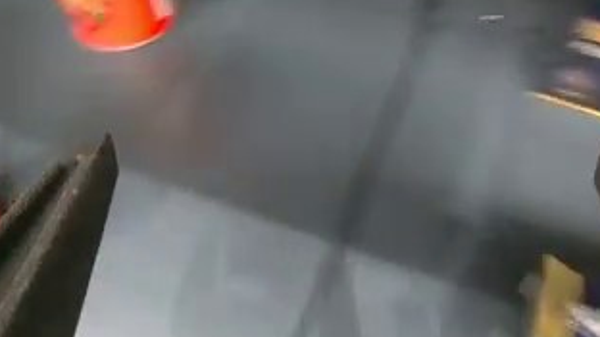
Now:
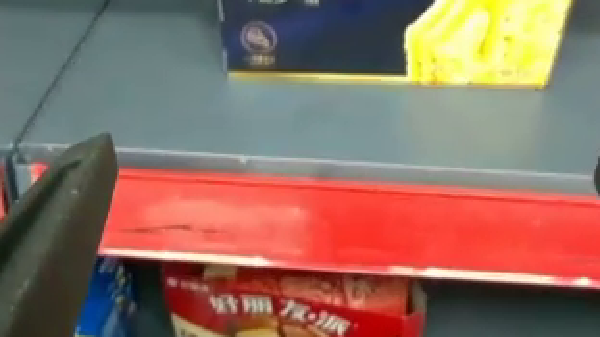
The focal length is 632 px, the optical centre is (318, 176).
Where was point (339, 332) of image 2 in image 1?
out of view
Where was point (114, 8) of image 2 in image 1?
[347, 235]
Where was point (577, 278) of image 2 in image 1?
out of view
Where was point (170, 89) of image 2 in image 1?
out of view
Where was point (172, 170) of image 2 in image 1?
out of view
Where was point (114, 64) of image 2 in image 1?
out of view
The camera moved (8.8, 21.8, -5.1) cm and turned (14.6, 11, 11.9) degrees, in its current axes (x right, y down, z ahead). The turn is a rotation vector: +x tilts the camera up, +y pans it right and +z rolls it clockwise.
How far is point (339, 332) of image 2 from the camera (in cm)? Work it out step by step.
In image 1: out of view, so can't triangulate
Estimated depth ≈ 60.3 cm
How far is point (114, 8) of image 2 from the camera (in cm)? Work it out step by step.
In image 1: (347, 235)
Lens distortion: small
With the camera's turn undone = (347, 235) rotated by (-14.6, -11, -11.9) degrees = (253, 411)
Disparity in y = 411 - 8 = 403 px
Pixels from centre = 411 - 176 = 235 px
Depth = (focal length * move down - pixels from centre * move ahead) / disparity = (632 * 21.8 - 235 * (-5.1)) / 403 = (13777.6 - (-1198.5)) / 403 = 14976.1 / 403 = 37.2 cm
